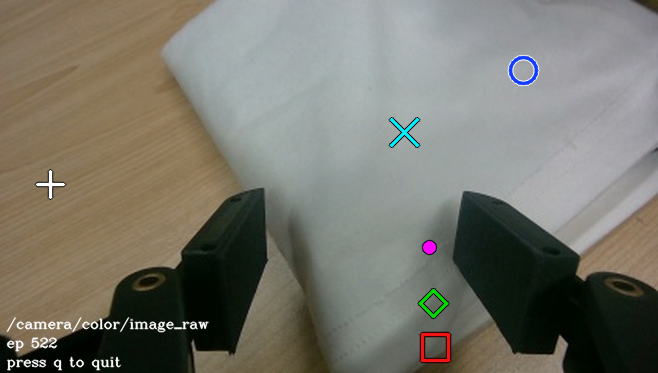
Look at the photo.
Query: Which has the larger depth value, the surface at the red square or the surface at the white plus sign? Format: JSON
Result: {"result": "surface at the white plus sign"}
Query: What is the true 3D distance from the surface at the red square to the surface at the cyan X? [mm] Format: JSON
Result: {"result_mm": 70}
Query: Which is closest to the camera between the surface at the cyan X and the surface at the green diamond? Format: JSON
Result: {"result": "surface at the green diamond"}
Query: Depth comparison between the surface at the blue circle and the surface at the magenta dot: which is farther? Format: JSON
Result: {"result": "surface at the blue circle"}
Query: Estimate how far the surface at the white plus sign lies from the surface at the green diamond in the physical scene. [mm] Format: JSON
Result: {"result_mm": 183}
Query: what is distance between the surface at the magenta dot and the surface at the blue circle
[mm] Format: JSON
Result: {"result_mm": 87}
